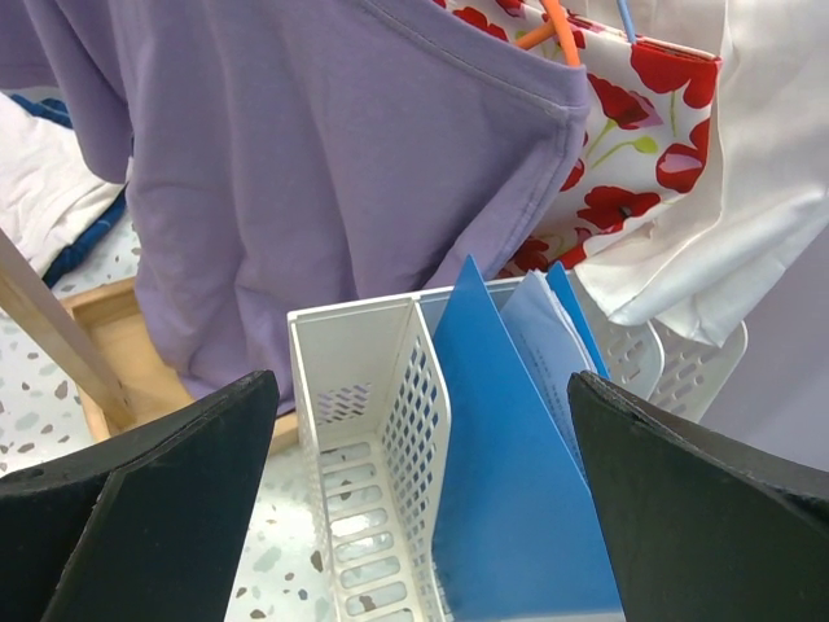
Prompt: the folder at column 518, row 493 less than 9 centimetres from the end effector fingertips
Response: nope

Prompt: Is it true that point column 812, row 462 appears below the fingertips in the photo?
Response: yep

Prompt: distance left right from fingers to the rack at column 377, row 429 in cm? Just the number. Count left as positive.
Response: 4.9

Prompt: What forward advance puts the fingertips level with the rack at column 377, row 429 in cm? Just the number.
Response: 17.4

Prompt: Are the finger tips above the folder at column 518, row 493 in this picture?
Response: yep

